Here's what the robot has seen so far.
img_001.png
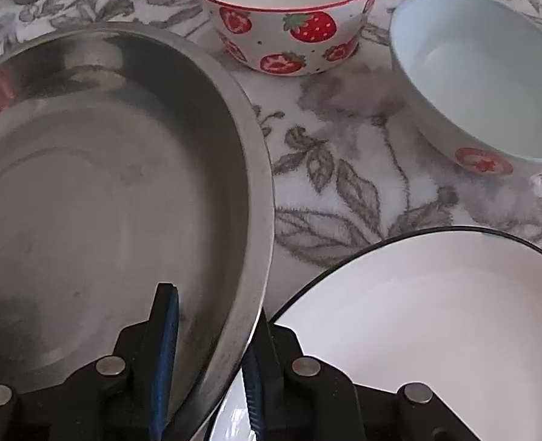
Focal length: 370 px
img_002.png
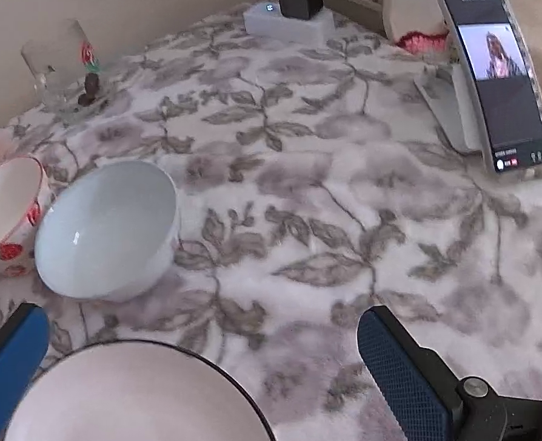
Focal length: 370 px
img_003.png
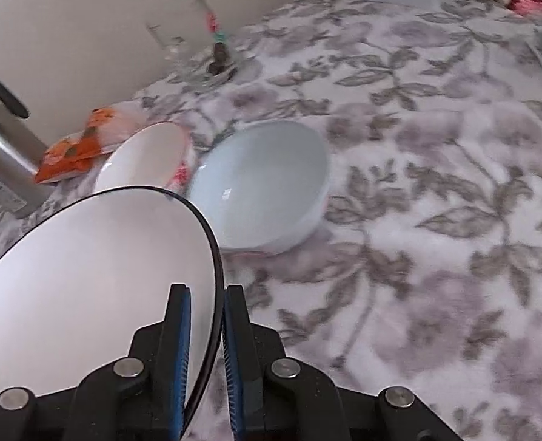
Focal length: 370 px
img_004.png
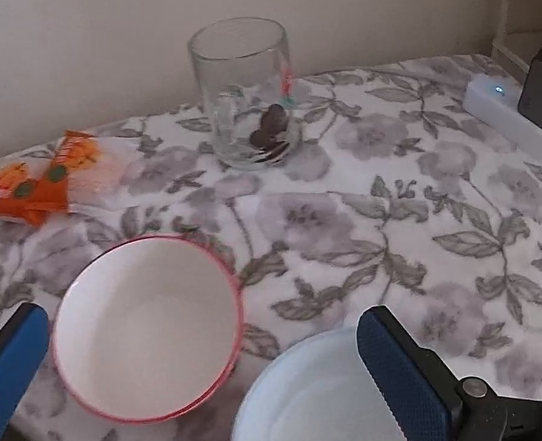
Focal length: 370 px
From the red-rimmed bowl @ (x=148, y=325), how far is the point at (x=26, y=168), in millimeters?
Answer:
~216 mm
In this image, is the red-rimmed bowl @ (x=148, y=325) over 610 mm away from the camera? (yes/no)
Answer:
No
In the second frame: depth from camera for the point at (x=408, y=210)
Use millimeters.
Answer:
~264 mm
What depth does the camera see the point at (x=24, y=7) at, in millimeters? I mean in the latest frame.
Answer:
~295 mm
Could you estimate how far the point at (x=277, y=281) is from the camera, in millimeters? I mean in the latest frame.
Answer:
~264 mm
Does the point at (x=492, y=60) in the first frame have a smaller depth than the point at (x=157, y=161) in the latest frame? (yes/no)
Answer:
Yes
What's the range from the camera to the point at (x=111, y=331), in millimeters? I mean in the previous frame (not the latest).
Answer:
~154 mm
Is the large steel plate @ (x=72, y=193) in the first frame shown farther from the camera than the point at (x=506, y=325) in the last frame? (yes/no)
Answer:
No
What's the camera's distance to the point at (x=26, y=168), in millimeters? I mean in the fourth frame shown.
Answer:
~316 mm
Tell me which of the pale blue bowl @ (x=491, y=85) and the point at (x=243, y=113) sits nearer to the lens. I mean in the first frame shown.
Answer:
The point at (x=243, y=113)
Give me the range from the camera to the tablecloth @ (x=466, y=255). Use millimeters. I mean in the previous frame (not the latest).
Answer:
~226 mm
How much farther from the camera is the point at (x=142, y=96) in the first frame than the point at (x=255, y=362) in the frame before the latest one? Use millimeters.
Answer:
81 mm
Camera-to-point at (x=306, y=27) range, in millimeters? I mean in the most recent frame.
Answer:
~404 mm
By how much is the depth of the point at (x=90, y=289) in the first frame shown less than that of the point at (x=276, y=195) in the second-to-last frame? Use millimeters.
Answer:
159 mm
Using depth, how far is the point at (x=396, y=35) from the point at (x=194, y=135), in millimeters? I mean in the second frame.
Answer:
~270 mm
